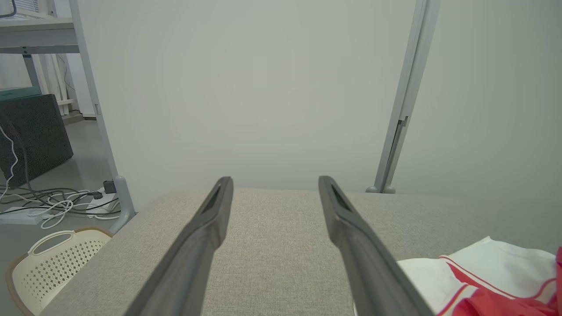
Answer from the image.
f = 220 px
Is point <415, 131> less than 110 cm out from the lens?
Yes

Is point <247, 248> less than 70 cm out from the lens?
Yes

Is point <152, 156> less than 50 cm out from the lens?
No

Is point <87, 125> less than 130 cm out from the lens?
No

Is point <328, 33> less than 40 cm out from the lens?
No

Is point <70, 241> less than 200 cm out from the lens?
Yes

